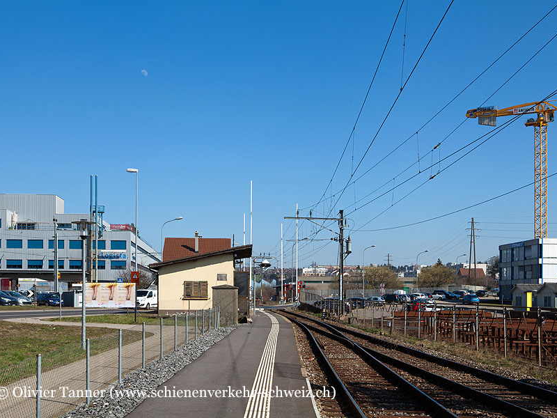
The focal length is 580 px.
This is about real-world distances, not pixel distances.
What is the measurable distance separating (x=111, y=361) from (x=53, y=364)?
230 centimetres

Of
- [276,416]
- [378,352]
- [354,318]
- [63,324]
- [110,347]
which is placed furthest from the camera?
[354,318]

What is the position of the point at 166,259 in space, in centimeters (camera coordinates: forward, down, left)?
(4488, 394, 870)

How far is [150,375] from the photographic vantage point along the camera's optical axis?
44.3 feet

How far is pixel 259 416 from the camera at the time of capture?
9.81m

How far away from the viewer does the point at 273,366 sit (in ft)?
53.3

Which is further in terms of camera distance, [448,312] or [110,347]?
[448,312]

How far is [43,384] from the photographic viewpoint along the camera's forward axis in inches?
430

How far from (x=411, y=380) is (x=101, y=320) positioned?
2328cm

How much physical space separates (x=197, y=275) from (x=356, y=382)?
24709 mm

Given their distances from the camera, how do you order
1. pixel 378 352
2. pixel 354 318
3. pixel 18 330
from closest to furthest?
pixel 378 352 → pixel 18 330 → pixel 354 318

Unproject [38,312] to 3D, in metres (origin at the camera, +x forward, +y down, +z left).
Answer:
(40.74, 7.31, 16.96)

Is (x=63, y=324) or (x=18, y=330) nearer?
(x=18, y=330)

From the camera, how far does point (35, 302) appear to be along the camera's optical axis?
186 ft

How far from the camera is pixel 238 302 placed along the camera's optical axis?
38086mm

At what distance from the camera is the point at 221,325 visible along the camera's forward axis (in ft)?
110

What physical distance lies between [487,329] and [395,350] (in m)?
6.47

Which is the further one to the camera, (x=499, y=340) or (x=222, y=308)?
(x=222, y=308)

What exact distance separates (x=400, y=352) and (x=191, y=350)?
8.23 metres

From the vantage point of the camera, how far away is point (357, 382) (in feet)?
47.7

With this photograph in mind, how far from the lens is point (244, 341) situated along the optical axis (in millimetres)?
23418

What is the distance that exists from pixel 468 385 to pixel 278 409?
596 cm

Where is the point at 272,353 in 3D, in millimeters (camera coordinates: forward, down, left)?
(19467, 4878, 201)
